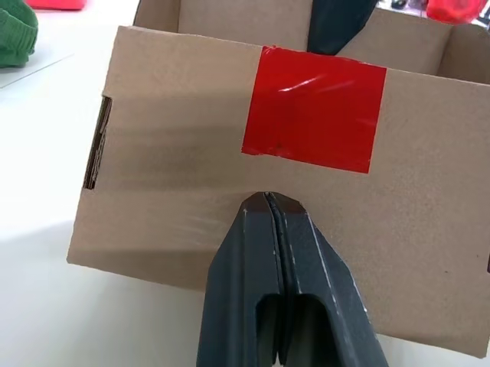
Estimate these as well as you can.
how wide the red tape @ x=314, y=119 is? Best guess: 4.2 cm.
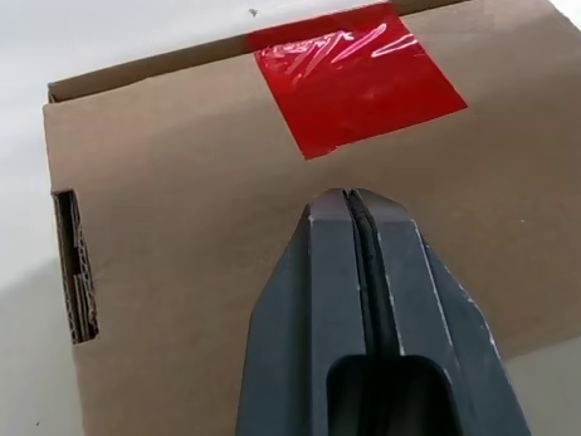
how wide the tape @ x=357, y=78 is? Best guess: 4.7 cm.
